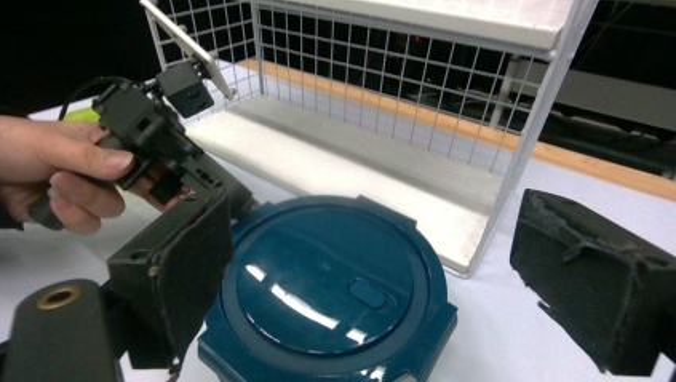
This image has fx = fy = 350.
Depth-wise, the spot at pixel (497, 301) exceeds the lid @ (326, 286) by 7.1 centimeters.
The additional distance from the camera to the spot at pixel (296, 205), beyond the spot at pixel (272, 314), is 6.3 centimeters.
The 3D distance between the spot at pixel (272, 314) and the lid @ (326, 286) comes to 3.5 centimeters.
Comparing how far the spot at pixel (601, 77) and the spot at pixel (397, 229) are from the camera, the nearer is the spot at pixel (397, 229).
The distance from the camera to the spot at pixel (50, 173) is 24.4 centimeters.
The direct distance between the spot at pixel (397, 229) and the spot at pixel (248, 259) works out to 10.3 centimeters.
